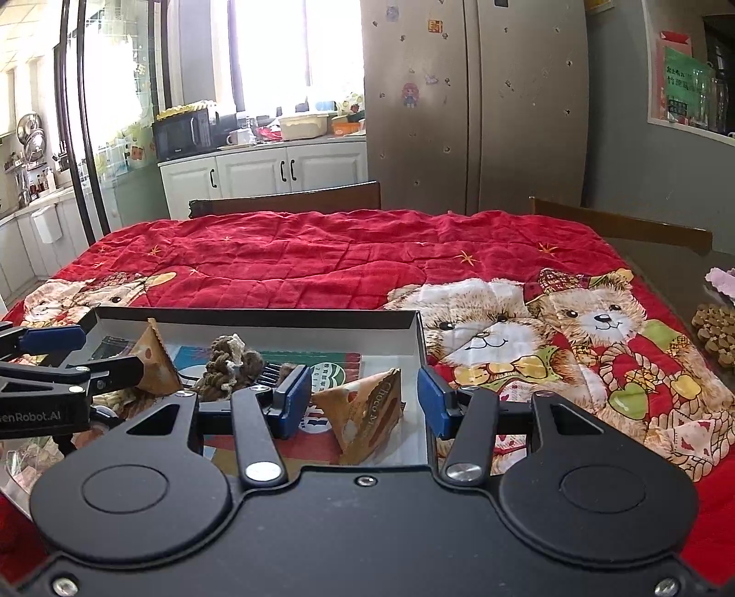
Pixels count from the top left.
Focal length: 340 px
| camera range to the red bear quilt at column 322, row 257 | 41.3 cm |
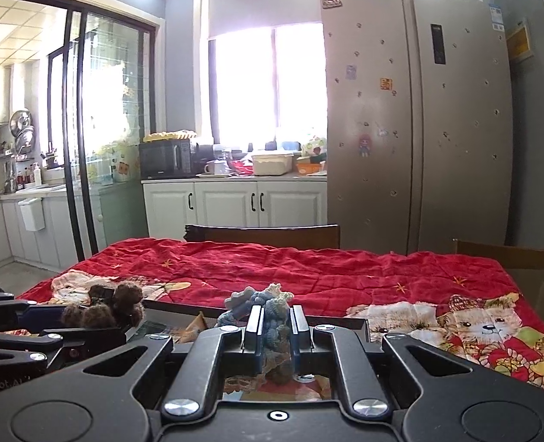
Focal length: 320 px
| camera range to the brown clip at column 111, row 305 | 18.4 cm |
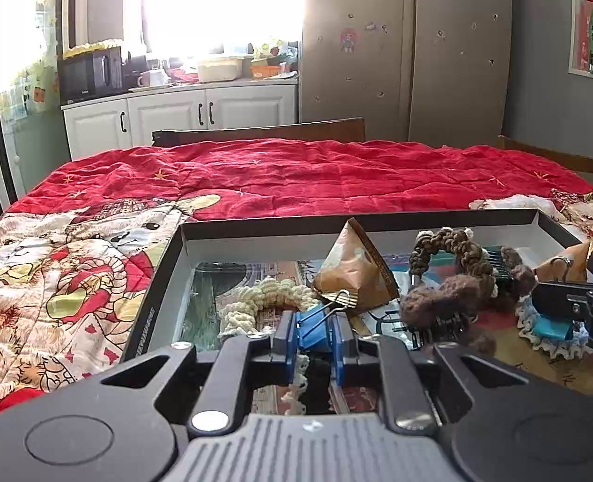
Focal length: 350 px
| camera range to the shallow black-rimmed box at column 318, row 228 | 26.1 cm |
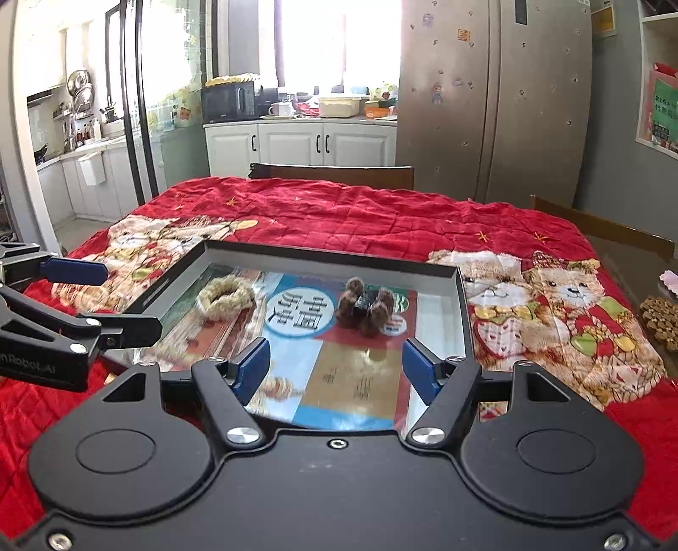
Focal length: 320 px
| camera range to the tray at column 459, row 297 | 30.4 cm |
